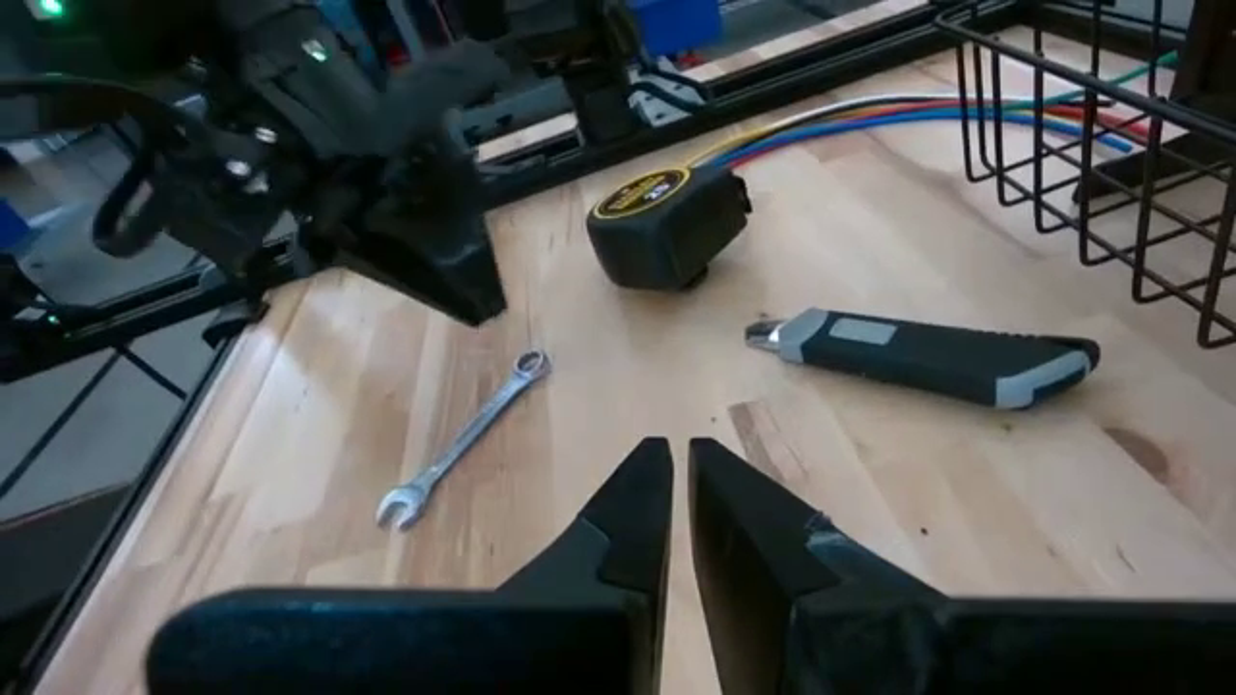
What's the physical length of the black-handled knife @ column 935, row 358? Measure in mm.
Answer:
Approx. 147 millimeters.
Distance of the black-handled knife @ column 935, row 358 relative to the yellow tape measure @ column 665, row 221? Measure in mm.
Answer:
Approx. 154 millimeters.
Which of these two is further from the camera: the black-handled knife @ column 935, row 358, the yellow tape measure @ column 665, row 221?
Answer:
The yellow tape measure.
